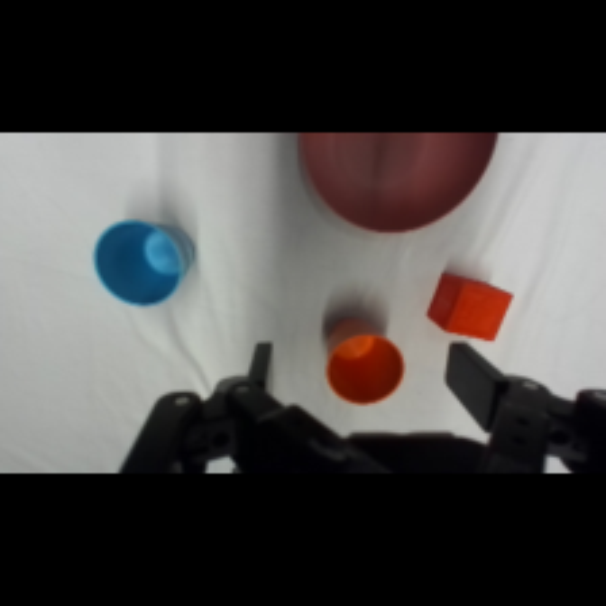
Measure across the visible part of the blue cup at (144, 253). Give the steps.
Actual size ≈ 8.8 cm
Edges: (144, 223), (144, 304)
Size in the image = 304 - 223 = 81 px
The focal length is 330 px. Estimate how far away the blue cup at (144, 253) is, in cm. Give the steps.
Depth = focal length * actual size / size in the image = 330 * 8.8 / 81 = 35.9 cm
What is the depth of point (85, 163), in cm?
34.5
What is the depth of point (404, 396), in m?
0.44
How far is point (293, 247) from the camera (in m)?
0.38
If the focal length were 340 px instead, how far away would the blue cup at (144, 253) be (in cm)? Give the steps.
Depth = focal length * actual size / size in the image = 340 * 8.8 / 81 = 36.9 cm
